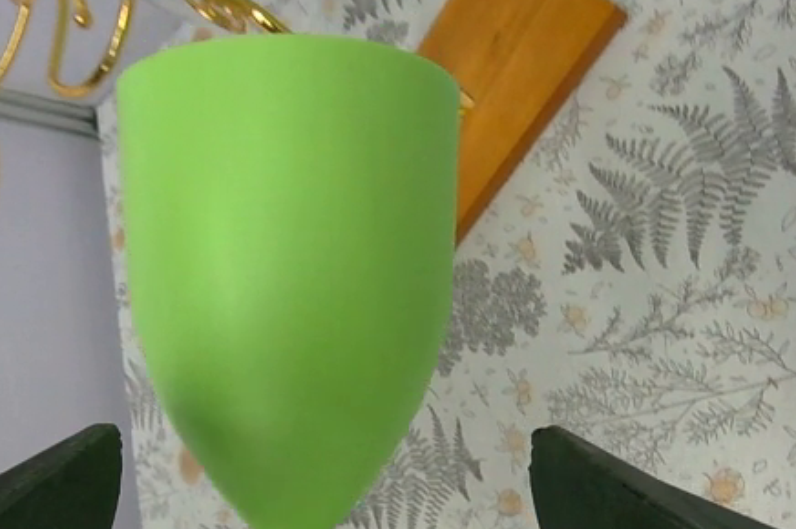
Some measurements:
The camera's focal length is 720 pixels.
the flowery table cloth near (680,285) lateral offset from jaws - 0.205 m to the right.
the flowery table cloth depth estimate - 0.413 m.
